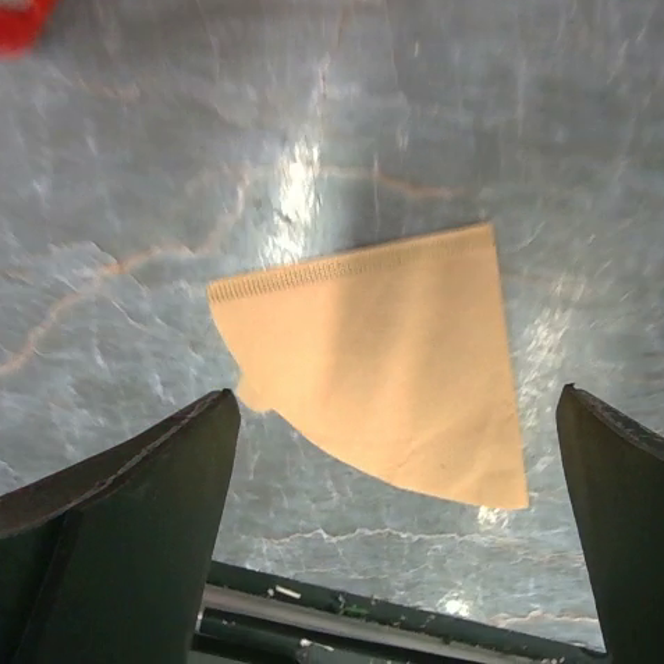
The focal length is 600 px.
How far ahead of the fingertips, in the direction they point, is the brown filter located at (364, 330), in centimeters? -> 7.3 cm.
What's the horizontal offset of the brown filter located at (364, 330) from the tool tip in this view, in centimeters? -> 1.4 cm to the left.
